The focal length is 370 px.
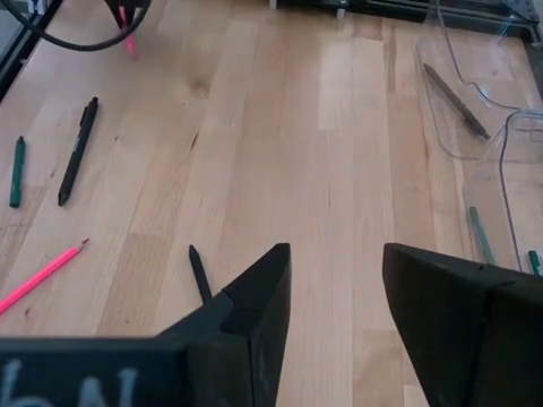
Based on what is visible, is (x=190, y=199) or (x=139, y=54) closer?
(x=190, y=199)

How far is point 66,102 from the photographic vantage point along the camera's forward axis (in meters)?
0.471

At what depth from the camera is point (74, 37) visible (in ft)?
1.724

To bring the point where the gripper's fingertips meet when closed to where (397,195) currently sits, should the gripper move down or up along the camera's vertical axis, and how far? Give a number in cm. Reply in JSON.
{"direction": "up", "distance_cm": 2.8}

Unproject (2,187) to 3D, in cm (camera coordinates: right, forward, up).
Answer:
(-28.1, 41.4, 1.7)

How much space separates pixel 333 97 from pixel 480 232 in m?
0.253

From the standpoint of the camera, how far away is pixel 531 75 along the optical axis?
534 millimetres

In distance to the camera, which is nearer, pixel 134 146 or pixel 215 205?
pixel 215 205

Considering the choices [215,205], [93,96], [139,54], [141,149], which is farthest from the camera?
[139,54]

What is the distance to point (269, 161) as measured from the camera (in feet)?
1.444

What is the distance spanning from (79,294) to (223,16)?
0.430 meters

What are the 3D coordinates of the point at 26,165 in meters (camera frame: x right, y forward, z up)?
(-0.266, 0.427, 0.042)

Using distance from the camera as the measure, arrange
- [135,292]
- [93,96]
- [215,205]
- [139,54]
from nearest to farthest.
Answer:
[135,292] < [215,205] < [93,96] < [139,54]

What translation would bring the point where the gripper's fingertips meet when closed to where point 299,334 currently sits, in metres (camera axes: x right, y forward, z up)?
(0.005, 0.241, -0.106)

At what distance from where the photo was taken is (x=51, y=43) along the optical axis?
1.699 feet

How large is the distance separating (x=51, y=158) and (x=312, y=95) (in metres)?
0.320

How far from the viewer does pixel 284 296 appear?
89 mm

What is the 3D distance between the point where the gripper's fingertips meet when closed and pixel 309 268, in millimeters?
276

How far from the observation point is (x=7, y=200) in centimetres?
40.7

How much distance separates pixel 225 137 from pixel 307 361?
0.882 ft

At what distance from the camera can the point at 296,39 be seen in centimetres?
54.4

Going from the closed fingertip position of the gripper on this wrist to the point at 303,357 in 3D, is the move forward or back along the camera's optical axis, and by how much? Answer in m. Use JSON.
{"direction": "forward", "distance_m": 0.231}

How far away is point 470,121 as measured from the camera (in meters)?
0.479

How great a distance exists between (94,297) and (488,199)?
0.444 meters

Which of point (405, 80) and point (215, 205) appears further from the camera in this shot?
point (405, 80)

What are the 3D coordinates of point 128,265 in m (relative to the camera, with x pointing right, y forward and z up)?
(-0.139, 0.376, -0.060)

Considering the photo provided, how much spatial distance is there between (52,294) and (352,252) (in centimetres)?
29.2
